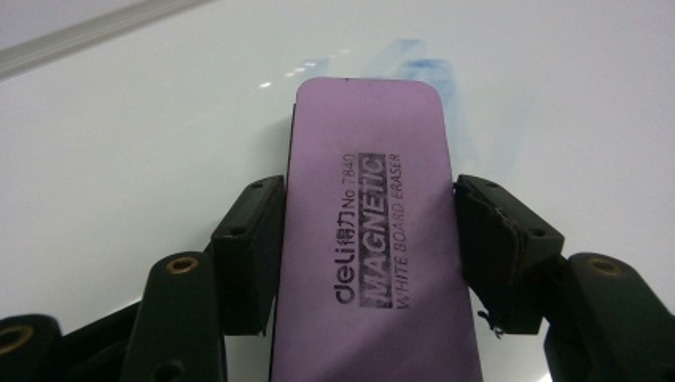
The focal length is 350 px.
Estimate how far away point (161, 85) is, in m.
0.156
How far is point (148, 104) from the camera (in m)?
0.151
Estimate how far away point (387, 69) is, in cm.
16.5
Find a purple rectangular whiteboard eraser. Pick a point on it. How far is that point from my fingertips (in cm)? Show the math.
Where the fingertips would meet: at (367, 214), depth ≈ 11.4 cm
Purple rectangular whiteboard eraser: at (373, 325), depth ≈ 7.7 cm
Forward = object depth - fingertip depth = 7.7 - 11.4 = -3.7 cm
Right of the fingertips ≈ -0.2 cm
Down from the fingertips ≈ 2.3 cm
Distance = √(forward² + right² + down²) = √((-3.7)² + (-0.2)² + 2.3²) = 4.4 cm
